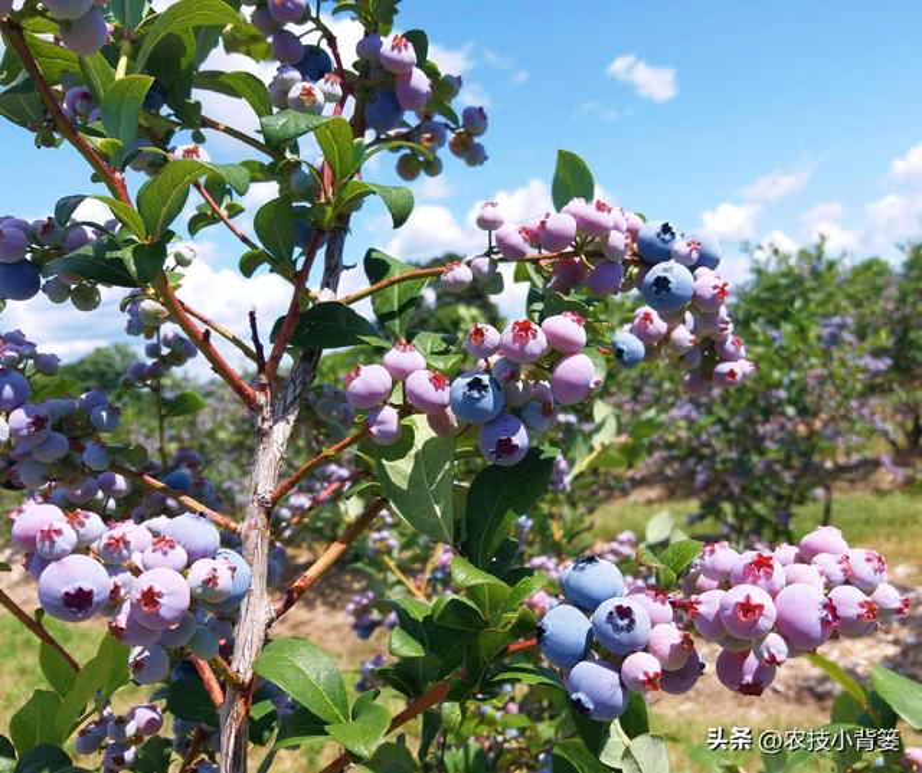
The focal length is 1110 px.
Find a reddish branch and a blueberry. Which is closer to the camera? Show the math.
Reddish branch: pixel (293, 307), depth: about 30.8 cm
Blueberry: pixel (74, 588), depth: about 23.9 cm
Comparison: 23.9 < 30.8
Closer: blueberry
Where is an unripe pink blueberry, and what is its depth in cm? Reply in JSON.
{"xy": [804, 616], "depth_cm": 24.3}
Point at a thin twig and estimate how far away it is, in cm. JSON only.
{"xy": [177, 497], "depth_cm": 29.5}
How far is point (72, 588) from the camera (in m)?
0.24
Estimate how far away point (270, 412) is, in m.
0.30
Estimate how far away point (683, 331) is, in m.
0.33
